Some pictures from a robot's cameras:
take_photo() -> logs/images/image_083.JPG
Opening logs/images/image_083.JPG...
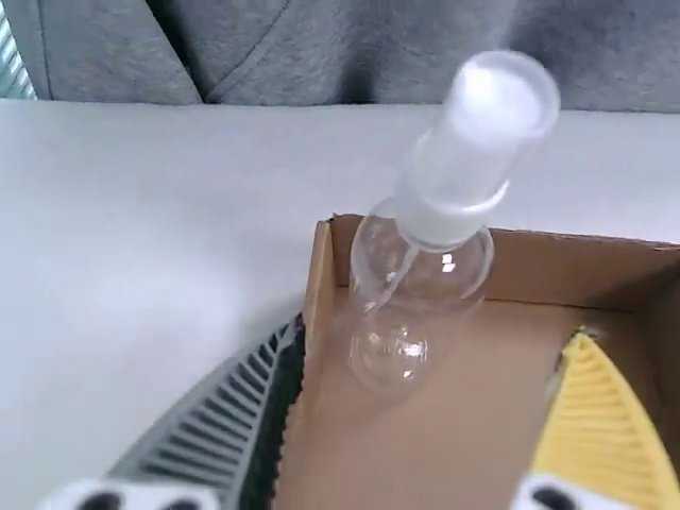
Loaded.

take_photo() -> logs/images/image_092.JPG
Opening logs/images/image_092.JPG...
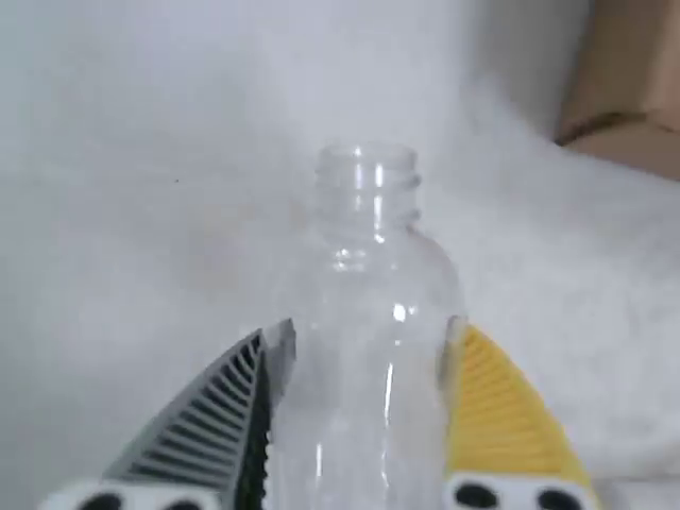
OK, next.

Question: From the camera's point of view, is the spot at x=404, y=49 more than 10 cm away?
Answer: Yes.

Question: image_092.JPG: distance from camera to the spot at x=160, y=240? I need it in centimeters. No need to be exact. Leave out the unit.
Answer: 18

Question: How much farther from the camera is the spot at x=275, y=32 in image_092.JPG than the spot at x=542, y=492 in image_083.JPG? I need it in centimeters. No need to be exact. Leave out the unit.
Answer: 10

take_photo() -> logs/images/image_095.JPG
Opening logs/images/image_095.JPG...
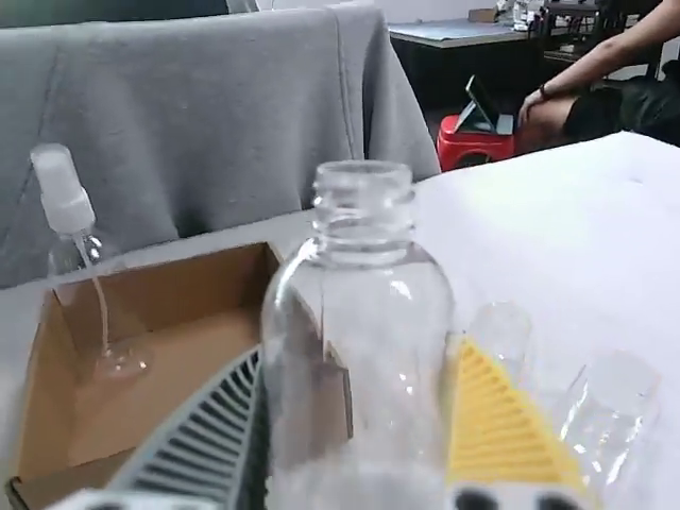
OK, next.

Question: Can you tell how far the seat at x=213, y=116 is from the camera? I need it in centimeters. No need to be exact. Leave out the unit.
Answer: 41

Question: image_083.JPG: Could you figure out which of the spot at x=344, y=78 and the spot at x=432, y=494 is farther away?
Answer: spot at x=344, y=78

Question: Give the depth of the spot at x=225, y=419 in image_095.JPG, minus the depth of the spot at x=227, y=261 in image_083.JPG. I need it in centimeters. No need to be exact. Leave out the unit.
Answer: -15

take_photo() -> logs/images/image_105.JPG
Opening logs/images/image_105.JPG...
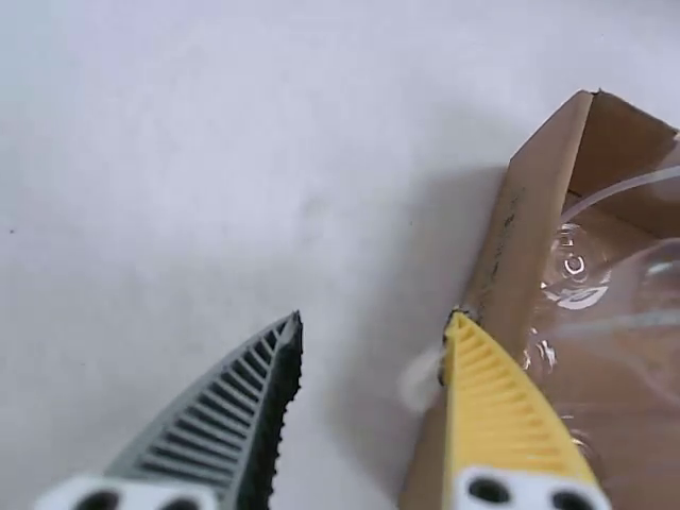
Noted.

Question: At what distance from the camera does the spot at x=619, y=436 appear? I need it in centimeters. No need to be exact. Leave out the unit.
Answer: 18

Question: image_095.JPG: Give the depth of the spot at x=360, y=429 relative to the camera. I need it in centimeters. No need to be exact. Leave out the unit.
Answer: 9

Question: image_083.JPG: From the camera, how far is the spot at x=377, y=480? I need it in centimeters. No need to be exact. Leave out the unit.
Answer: 19

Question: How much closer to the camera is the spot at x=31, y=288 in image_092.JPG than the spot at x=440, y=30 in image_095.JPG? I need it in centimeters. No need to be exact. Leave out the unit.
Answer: 165

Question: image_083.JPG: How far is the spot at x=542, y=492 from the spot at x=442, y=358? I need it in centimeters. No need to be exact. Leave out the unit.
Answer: 14

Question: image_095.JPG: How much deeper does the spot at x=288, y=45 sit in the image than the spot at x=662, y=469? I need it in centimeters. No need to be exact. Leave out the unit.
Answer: 15

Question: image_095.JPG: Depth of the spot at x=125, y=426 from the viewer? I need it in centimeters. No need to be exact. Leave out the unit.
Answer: 28

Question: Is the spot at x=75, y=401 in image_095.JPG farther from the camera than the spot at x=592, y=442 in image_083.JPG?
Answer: Yes.

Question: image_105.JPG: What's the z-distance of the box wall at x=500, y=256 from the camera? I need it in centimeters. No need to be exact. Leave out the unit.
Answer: 17

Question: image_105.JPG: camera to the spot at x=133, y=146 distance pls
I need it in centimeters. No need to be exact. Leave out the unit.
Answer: 20

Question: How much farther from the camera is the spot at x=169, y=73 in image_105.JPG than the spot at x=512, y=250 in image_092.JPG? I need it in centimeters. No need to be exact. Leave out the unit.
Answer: 3

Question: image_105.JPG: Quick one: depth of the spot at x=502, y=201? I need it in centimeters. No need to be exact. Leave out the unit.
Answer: 20

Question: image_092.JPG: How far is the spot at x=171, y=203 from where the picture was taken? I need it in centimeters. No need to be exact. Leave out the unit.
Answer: 18

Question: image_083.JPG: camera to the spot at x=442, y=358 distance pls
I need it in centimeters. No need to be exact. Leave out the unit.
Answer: 21

